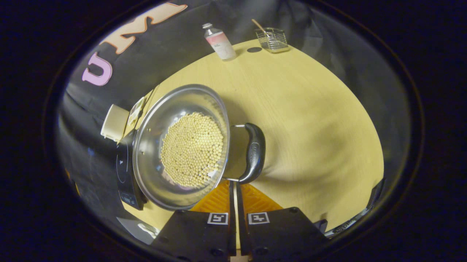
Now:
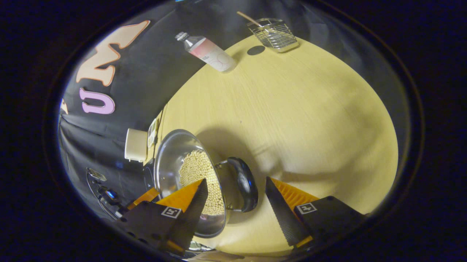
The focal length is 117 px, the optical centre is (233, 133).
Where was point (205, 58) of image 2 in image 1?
[217, 45]
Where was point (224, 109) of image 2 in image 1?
[221, 83]
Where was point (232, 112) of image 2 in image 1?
[228, 85]
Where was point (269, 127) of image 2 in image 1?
[259, 93]
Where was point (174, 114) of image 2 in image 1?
[166, 91]
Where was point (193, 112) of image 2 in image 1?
hidden
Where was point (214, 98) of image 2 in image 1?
[213, 77]
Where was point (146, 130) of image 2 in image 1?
[128, 109]
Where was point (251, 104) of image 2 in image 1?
[246, 80]
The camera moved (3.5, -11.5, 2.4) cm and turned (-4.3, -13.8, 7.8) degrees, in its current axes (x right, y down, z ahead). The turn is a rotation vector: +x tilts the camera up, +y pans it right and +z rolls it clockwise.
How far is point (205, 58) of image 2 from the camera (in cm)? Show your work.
Same point in image 1: (217, 45)
Lens distortion: too large to triangulate
Estimated depth ≈ 22.6 cm
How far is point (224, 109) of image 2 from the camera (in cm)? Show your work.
Same point in image 1: (221, 83)
Lens distortion: too large to triangulate
Estimated depth ≈ 25.9 cm
